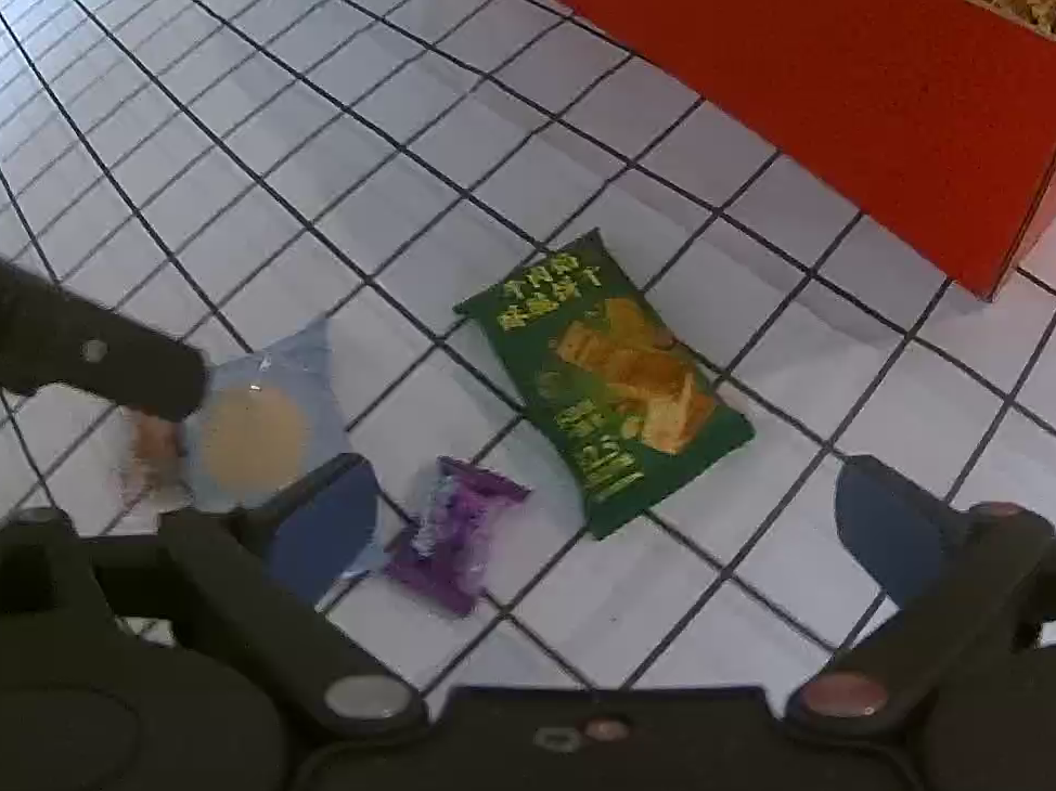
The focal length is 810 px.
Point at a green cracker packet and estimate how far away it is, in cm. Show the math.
Location: (605, 377)
Opposite edges: (541, 263), (677, 490)
Span in the image = sqrt((677 - 541)^2 + (490 - 263)^2) = 265 px
Real span ≈ 8.0 cm
Depth = focal length * real span / span in the image = 810 * 8.0 / 265 = 24.5 cm
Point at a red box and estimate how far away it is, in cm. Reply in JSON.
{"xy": [961, 122], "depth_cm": 19.8}
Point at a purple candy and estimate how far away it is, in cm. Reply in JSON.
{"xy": [442, 548], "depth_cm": 20.7}
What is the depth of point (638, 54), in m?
0.319
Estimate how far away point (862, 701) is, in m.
0.055
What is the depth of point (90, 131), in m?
0.331
